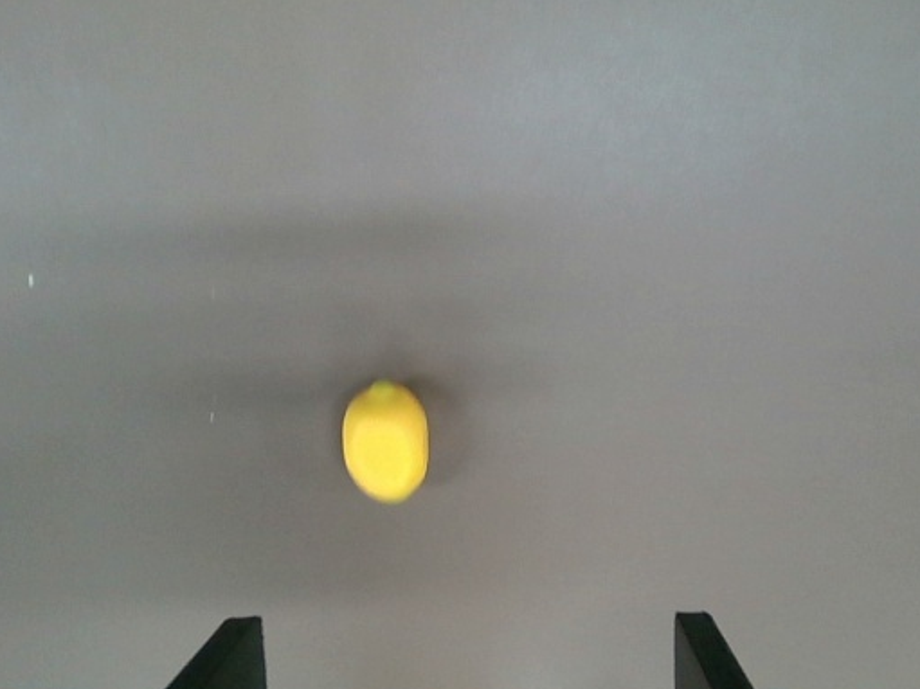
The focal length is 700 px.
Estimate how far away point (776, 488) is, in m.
0.57
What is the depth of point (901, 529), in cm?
57.9
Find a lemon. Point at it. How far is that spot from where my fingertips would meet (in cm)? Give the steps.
Where the fingertips would meet: pixel (470, 626), depth ≈ 16.4 cm
Lemon: pixel (386, 441), depth ≈ 48.7 cm
Ahead = object depth − fingertip depth = 48.7 − 16.4 = 32.3 cm
Right of the fingertips ≈ -8.0 cm
Down from the fingertips ≈ -1.2 cm
Total distance = √(ahead² + right² + down²) = √(32.3² + (-8.0)² + (-1.2)²) = 33.3 cm
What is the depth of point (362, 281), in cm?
51.3
